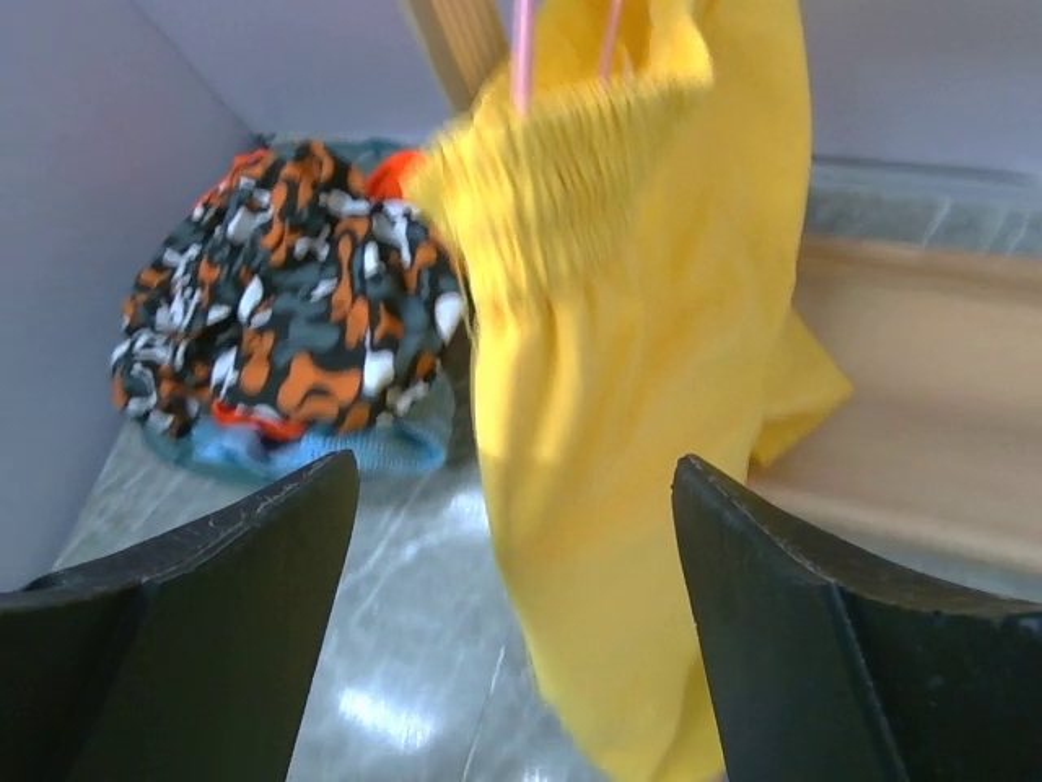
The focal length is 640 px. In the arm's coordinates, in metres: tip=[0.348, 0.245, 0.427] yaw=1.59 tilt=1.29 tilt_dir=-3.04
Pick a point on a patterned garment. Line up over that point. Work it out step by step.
Patterned garment: at (302, 300)
Spot straight below the gripper: (668, 606)
Error right in the image ≈ -0.266 m
Error up in the image ≈ 0.229 m
Image right, in the arm's axes = (cos(yaw), sin(yaw)) = (cos(1.59), sin(1.59)) = (-0.019, 1.000)
Image up, in the arm's axes = (-sin(yaw), cos(yaw)) = (-1.000, -0.019)
Move = error right × image right + error up × image up = -0.266 × (-0.019, 1.000) + 0.229 × (-1.000, -0.019) = (-0.224, -0.270) m
Target = tip + move = (0.348, 0.245) + (-0.224, -0.270) = (0.124, -0.025) m
Distance to move = √((-0.224)² + (-0.270)²) = 0.351 m
Lined up to begin with (within 0.02 m)? 0.351 ≥ 0.02, so no
